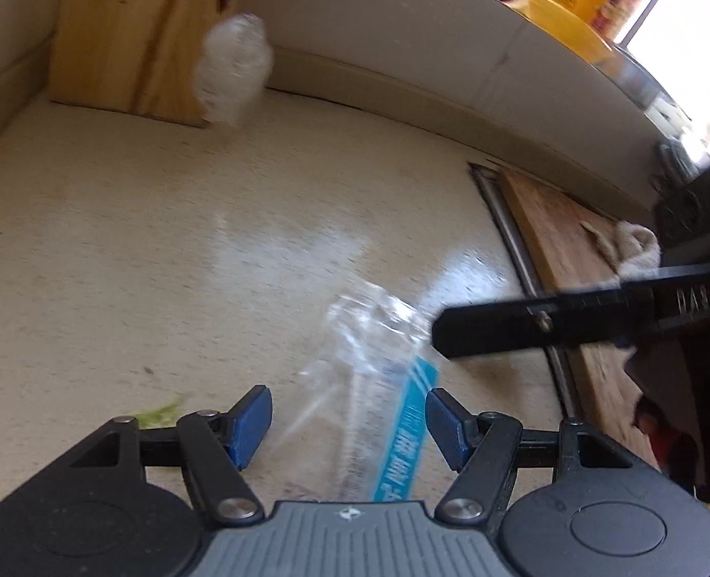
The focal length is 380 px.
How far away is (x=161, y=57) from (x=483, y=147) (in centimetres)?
32.8

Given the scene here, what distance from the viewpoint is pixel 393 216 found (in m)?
0.258

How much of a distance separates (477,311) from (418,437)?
0.215 ft

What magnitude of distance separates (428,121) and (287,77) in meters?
0.146

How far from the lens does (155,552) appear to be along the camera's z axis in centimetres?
4.0

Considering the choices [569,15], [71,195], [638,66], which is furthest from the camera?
[638,66]

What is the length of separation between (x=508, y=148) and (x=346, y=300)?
0.306 m

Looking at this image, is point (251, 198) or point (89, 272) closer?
point (89, 272)

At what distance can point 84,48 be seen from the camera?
0.187 metres

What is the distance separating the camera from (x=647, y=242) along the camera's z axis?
0.299 meters

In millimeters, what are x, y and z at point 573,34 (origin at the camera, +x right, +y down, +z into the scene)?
(227, -267, 286)

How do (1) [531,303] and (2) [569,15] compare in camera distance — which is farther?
(2) [569,15]

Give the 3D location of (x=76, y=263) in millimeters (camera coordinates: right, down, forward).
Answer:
(-142, -14, 160)

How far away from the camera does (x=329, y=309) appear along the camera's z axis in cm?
19.6

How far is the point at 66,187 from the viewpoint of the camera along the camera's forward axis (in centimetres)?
18.2

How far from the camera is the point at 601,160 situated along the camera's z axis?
41.5cm

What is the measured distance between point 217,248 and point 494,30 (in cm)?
32.3

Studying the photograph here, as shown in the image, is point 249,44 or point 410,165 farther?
point 410,165

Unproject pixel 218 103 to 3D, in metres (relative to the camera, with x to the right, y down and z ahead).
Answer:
(-0.085, -0.117, 0.212)

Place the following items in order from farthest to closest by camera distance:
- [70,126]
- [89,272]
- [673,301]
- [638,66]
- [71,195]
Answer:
[638,66]
[70,126]
[71,195]
[89,272]
[673,301]

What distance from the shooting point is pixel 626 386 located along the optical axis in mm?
209

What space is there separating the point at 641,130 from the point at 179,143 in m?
0.532

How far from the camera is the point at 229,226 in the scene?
20.7cm
